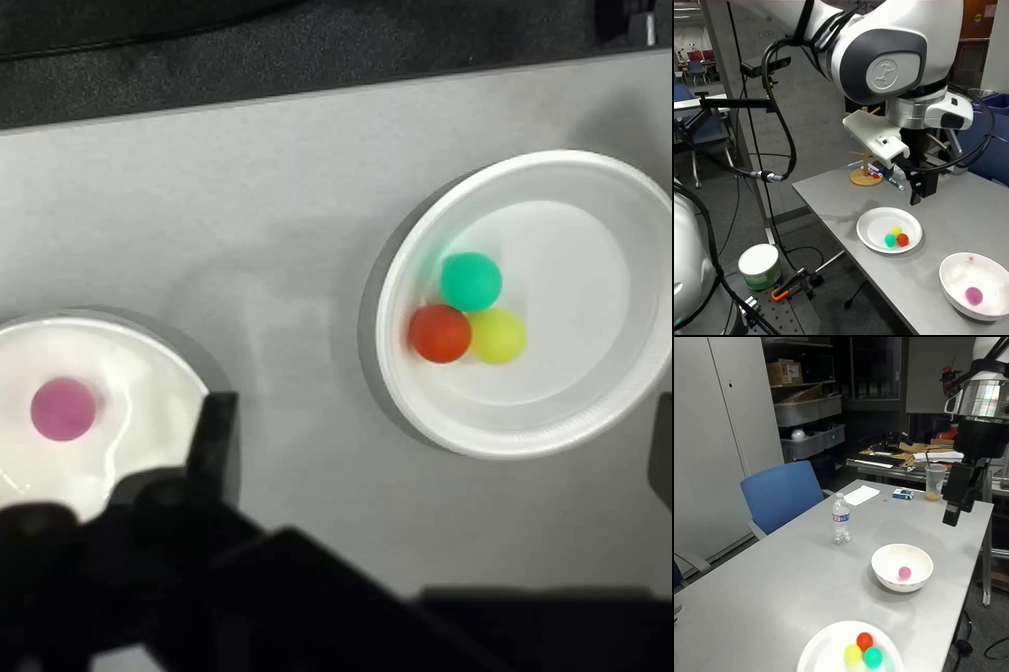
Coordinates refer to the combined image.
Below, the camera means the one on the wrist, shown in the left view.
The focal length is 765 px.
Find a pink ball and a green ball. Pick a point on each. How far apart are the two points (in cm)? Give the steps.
Pink ball: pixel (64, 408), depth ~ 47.1 cm
Green ball: pixel (472, 282), depth ~ 49.4 cm
Offset across the image ~ 26.8 cm
Depth offset = 49.4 - 47.1 = 2.3 cm
Straight-line distance = sqrt(offset across the image**2 + depth offset**2) = sqrt(26.8**2 + 2.3**2) = 26.9 cm
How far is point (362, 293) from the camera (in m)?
0.52
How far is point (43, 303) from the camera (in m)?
0.48
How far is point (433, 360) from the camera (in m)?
0.50
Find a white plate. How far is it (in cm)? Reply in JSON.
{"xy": [569, 303], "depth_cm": 54.0}
